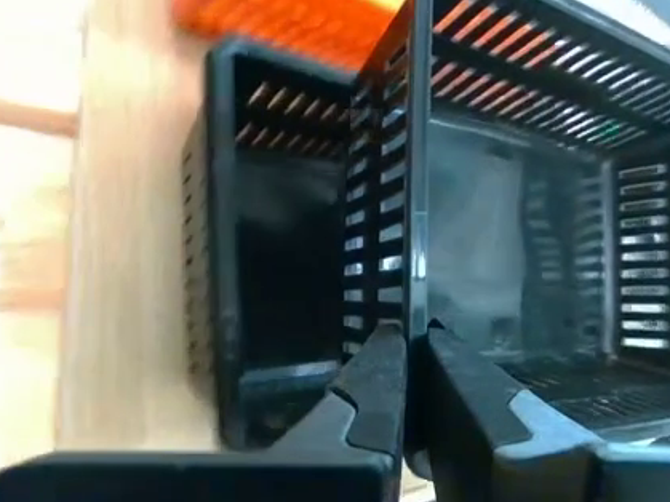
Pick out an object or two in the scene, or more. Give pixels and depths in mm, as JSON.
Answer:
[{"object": "shelf", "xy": [258, 288], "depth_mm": 197}]

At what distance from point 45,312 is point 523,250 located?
9.92 inches

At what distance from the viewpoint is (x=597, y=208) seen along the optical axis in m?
0.218

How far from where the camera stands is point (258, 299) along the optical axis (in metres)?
0.197

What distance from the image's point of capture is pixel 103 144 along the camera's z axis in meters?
0.179

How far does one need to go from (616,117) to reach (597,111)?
0.035ft

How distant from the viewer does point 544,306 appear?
20.0 cm

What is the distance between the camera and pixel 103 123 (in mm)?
180

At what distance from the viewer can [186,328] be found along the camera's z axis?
7.41 inches

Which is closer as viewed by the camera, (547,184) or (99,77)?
(99,77)

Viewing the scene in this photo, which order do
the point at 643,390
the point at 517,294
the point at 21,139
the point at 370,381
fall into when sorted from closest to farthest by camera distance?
the point at 370,381, the point at 643,390, the point at 517,294, the point at 21,139

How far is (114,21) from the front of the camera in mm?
187

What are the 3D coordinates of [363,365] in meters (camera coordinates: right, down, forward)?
(0.005, 0.018, 0.083)

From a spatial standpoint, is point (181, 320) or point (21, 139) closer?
point (181, 320)

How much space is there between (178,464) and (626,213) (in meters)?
0.233

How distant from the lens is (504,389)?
74mm

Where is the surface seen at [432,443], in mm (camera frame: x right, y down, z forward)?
(16, 32, 83)

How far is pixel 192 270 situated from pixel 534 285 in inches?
5.06
